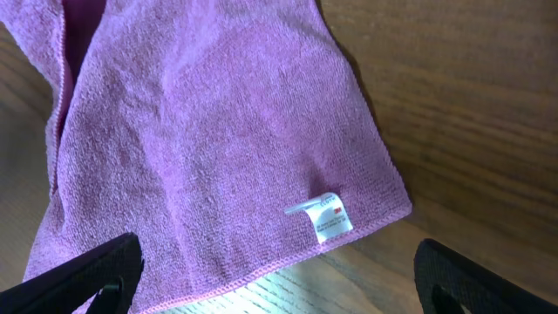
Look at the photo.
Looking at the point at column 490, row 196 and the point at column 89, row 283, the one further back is the point at column 490, row 196.
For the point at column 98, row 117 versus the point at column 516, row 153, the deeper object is the point at column 98, row 117.
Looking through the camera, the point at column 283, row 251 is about 6.2 inches away.
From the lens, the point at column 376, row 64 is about 6.0 inches away.
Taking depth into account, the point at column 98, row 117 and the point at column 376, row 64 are 7.1 inches apart.
